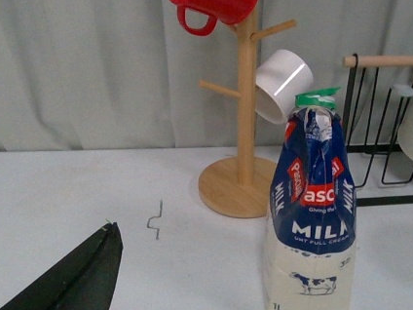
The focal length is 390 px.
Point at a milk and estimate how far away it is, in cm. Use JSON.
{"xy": [311, 228], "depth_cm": 27.1}
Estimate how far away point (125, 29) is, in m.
0.489
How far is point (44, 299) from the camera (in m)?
0.071
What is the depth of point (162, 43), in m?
0.506
